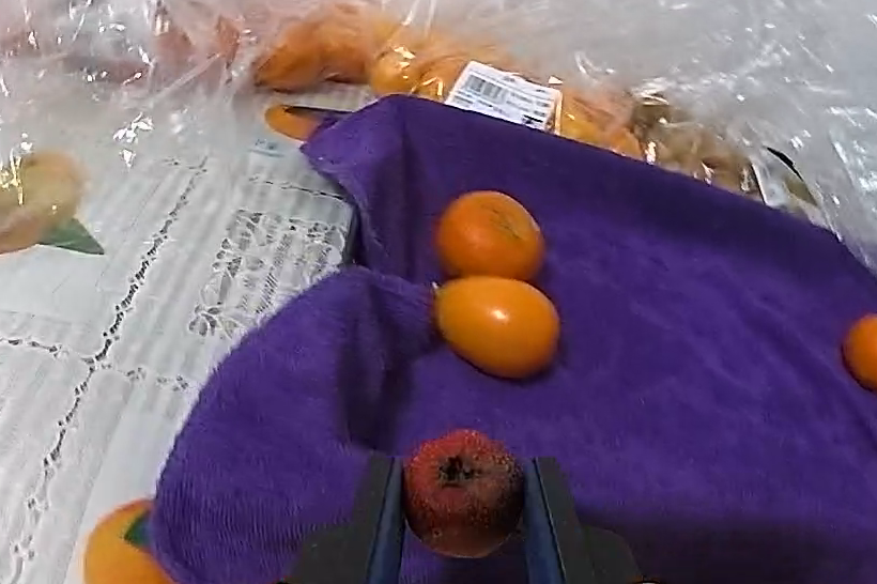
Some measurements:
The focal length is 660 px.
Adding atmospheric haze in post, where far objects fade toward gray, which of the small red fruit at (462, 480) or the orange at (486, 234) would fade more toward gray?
the orange
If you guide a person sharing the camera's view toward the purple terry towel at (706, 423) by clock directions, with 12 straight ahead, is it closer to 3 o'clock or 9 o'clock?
3 o'clock
